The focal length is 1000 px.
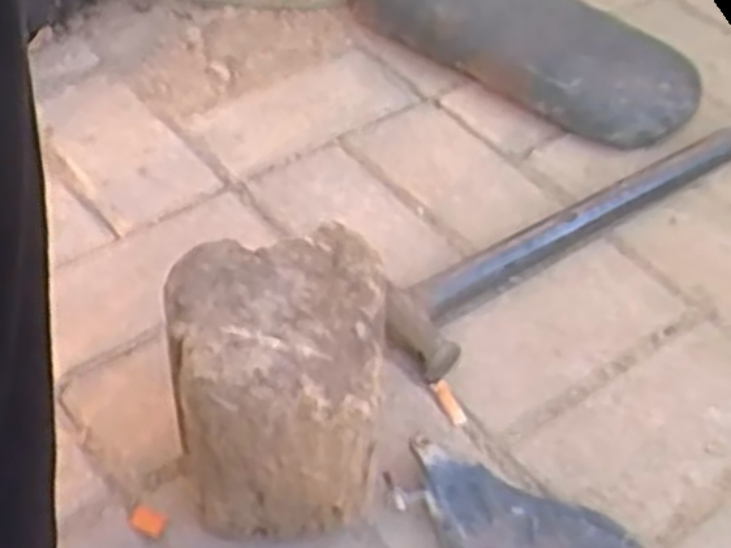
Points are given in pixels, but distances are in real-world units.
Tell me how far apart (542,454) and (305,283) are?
20.6 centimetres

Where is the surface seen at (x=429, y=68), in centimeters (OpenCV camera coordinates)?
(5.8, -18.8, 91.9)

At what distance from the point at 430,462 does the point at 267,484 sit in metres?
0.118

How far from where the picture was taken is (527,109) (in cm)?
88.3

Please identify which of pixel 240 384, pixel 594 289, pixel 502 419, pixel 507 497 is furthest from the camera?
pixel 594 289

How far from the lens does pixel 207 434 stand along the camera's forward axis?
493mm

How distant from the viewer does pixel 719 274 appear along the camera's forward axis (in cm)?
75.2

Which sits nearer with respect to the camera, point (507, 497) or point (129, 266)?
point (507, 497)

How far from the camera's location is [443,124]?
0.886 m

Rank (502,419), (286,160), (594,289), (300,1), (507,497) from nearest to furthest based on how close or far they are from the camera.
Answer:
(507,497)
(502,419)
(594,289)
(286,160)
(300,1)

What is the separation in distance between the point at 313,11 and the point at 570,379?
525 millimetres

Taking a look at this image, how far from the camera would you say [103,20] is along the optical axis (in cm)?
98.1

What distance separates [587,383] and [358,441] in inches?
9.09

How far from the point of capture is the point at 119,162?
813 mm

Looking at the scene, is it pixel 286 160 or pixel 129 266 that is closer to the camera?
pixel 129 266

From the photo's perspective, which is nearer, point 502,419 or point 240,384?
point 240,384

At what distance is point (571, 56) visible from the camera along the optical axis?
0.914m

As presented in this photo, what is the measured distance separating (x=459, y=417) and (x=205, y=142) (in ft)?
1.139

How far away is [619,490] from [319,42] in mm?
549

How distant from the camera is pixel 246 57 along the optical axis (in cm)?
92.8

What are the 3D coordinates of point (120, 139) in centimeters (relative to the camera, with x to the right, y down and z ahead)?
(-20.6, -11.3, 83.6)

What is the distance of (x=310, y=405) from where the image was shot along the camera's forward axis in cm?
48.3

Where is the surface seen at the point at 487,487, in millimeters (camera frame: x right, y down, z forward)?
(70, 123, 579)
